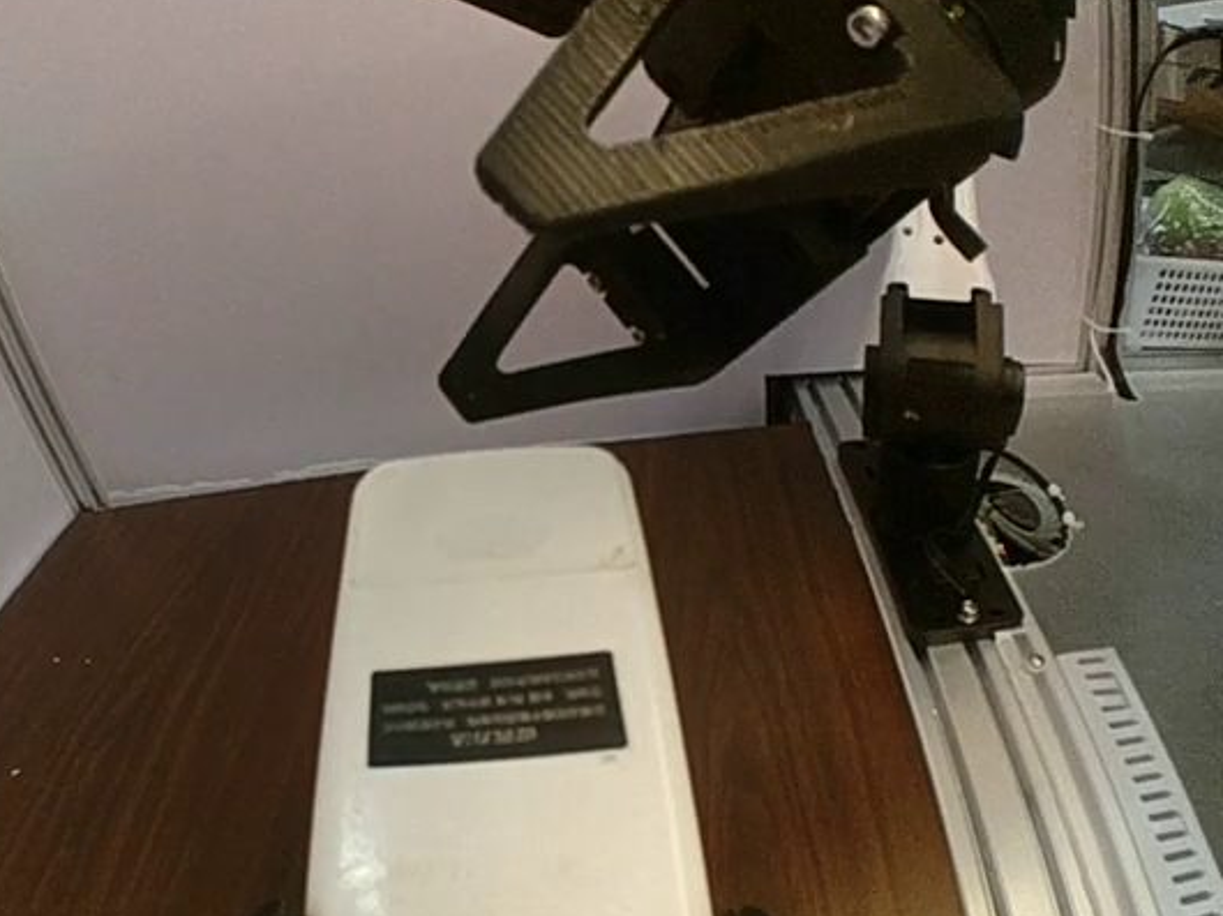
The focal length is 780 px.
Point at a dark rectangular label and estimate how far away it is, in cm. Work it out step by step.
Location: (522, 707)
Opposite edges: (371, 722), (619, 700)
Size in pixels = sqrt((619 - 371)**2 + (722 - 700)**2) = 249 px
Real size ~ 3.6 cm
Depth = focal length * real size / size in pixels = 780 * 3.6 / 249 = 11.3 cm
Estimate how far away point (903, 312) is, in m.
0.348
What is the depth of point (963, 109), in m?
0.086
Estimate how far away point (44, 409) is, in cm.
71.5
